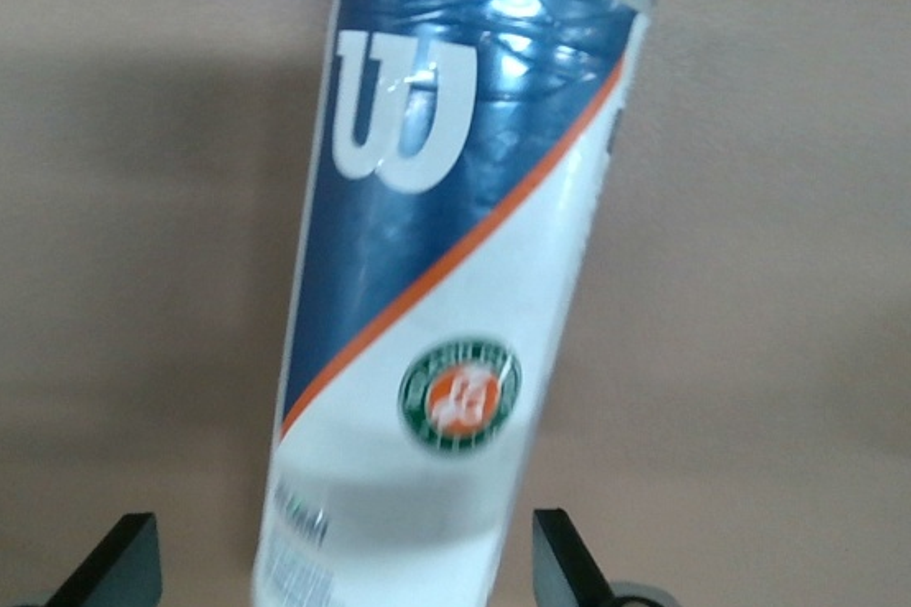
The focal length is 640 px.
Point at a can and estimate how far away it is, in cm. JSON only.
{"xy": [443, 306], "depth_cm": 13.9}
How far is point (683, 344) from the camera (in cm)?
22.1
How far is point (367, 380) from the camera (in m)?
0.15
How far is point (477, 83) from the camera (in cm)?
12.4
